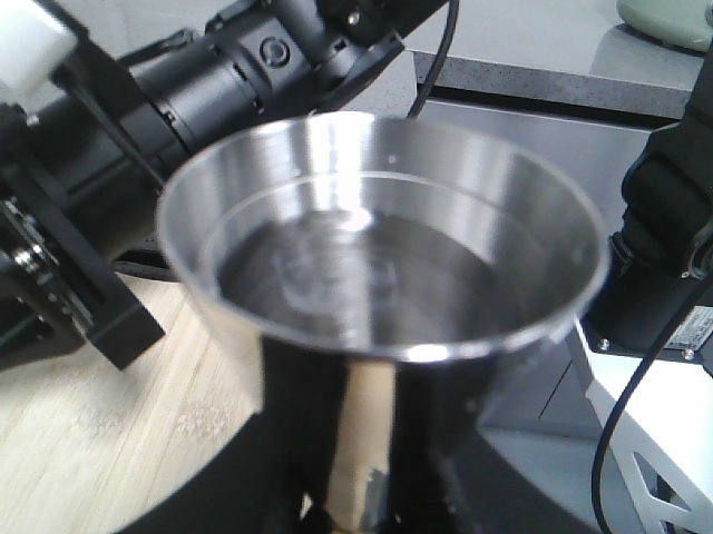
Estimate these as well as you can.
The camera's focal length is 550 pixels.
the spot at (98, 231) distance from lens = 8.5 inches
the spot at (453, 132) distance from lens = 4.2 inches
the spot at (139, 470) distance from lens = 8.3 inches
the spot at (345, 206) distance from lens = 4.6 inches
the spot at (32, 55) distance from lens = 6.5 inches
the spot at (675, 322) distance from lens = 16.0 inches
